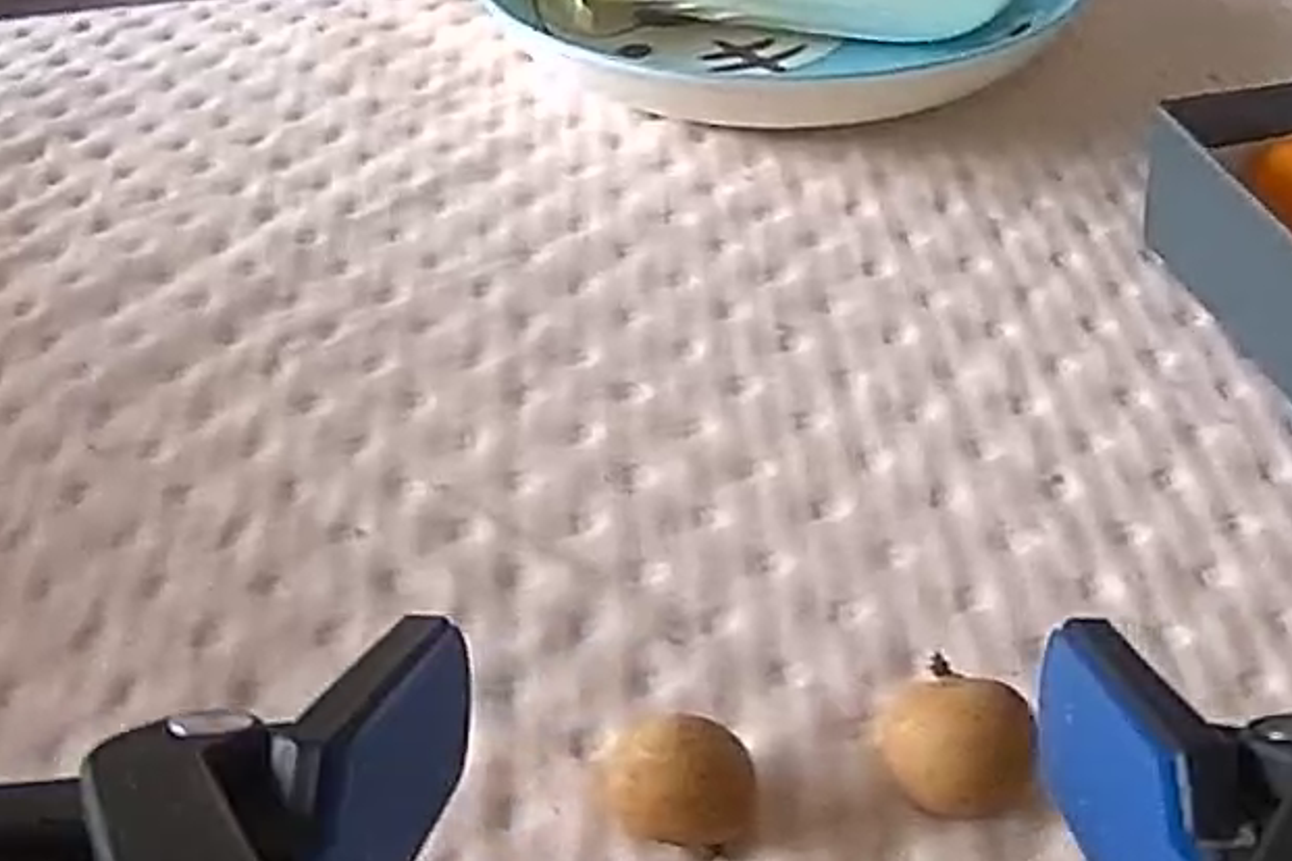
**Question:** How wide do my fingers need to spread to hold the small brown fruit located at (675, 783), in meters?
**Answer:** Around 0.027m.

